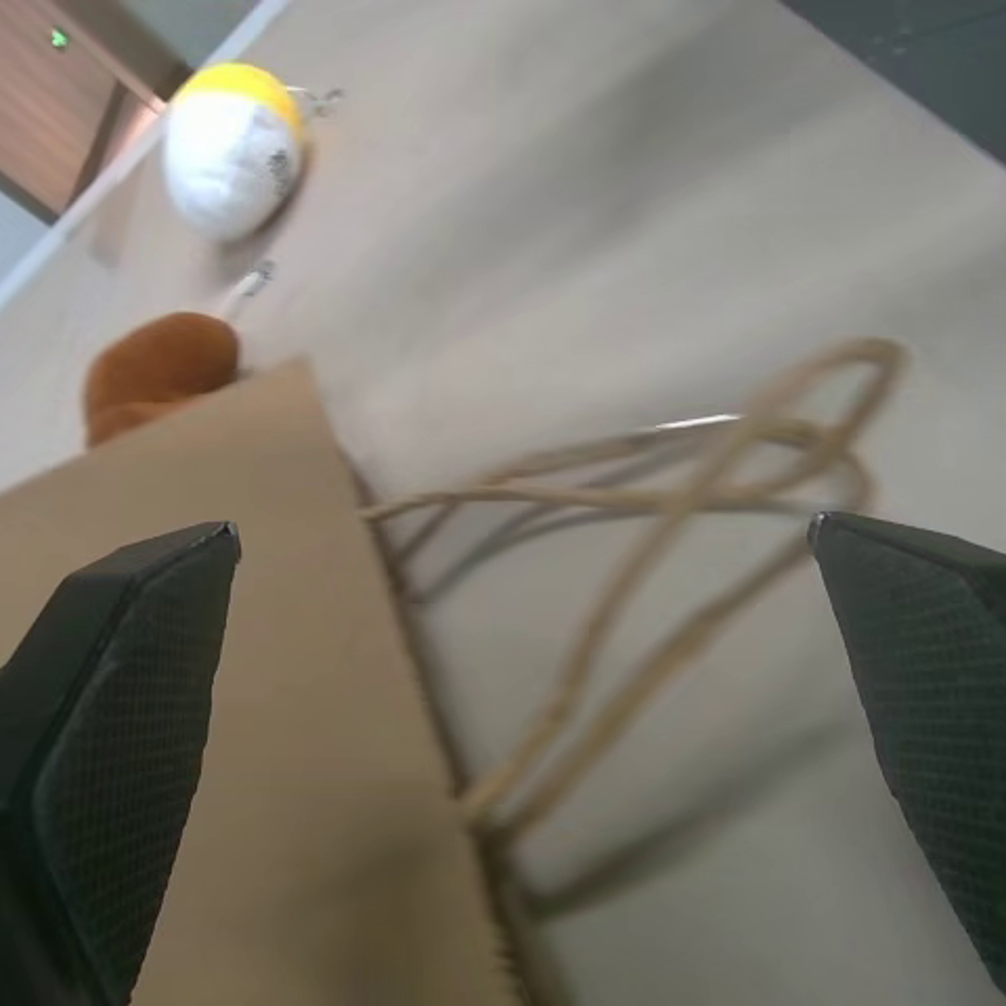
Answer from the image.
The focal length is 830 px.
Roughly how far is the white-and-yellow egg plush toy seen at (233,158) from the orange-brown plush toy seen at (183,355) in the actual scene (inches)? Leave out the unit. 4.4
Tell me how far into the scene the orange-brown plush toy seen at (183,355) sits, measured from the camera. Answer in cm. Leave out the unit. 29.6
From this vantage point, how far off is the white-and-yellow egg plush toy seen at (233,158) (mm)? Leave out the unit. 355
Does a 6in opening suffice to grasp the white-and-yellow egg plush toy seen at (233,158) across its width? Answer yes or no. Yes.
